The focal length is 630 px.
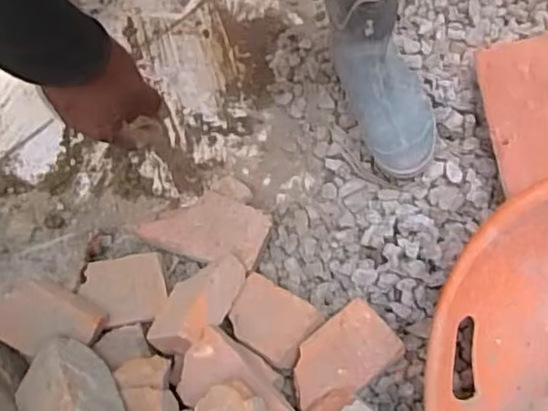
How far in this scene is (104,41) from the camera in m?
0.49

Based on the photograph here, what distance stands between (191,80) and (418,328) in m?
0.50

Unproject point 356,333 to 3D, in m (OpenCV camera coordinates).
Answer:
(0.099, 0.153, 0.736)

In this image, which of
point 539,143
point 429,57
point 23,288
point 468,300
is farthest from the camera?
point 429,57

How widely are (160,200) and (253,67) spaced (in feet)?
0.79

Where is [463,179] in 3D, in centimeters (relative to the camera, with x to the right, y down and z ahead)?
(25.2, -3.3, 82.2)

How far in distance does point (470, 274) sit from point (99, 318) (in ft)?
1.54

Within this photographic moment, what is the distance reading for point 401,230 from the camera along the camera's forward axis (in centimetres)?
83.0

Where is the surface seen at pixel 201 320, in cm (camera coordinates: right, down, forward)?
(-8.6, 13.9, 75.5)

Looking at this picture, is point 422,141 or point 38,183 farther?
point 38,183

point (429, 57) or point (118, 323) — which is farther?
point (429, 57)

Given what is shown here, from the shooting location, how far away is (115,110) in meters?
0.52

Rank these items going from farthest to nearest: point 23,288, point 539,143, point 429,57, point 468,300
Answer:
point 429,57 > point 23,288 > point 539,143 > point 468,300

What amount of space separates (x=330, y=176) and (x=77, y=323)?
0.39 meters

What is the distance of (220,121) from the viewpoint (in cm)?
94.6

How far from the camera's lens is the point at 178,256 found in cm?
87.4

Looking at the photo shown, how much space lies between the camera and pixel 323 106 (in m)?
0.93

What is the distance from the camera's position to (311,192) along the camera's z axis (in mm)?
899

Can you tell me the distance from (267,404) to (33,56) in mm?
409

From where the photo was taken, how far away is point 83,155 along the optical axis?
953mm

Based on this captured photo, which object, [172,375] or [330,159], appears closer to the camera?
[172,375]

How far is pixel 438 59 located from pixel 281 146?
255 mm

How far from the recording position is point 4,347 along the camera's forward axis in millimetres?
785
